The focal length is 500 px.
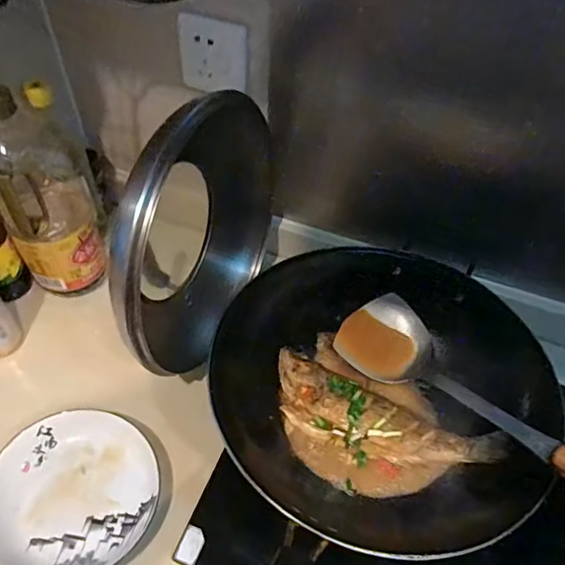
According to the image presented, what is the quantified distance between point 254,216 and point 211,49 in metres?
0.204

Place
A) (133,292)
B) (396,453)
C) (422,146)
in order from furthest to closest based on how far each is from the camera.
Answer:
(422,146) → (396,453) → (133,292)

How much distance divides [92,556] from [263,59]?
59.8 centimetres

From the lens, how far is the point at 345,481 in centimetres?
51.2

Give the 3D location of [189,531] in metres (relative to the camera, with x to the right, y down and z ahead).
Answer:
(-0.107, 0.287, 0.535)

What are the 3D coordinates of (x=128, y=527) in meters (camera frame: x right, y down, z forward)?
(-0.178, 0.283, 0.534)

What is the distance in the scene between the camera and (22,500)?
0.542 metres

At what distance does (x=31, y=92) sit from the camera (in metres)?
0.657

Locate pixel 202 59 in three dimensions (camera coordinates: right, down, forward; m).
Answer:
(-0.098, -0.259, 0.645)

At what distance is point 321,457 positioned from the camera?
524 millimetres

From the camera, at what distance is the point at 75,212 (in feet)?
2.369

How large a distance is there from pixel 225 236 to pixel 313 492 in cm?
37.1

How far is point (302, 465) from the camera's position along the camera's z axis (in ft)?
1.708

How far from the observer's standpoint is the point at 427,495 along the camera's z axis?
1.655 feet

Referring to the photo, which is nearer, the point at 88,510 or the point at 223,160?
the point at 88,510

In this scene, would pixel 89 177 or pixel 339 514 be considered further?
pixel 89 177

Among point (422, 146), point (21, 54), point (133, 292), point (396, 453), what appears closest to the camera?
point (133, 292)

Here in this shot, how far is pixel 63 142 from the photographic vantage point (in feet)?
2.356

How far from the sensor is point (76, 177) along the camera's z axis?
734mm

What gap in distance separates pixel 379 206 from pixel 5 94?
499mm

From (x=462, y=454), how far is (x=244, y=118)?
1.523ft

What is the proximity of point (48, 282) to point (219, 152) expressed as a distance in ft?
1.017

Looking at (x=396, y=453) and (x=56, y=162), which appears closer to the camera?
(x=396, y=453)
